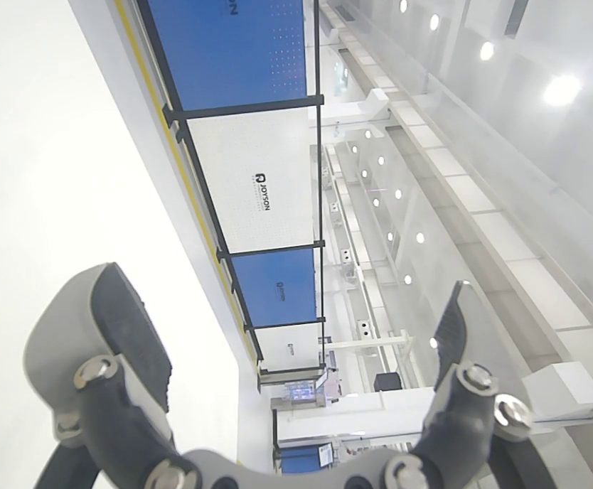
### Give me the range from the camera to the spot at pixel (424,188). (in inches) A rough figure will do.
191 inches.

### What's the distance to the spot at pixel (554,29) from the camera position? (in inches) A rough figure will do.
114 inches.

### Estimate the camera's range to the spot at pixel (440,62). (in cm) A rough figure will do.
447 centimeters.

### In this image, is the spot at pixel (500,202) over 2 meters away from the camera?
Yes.

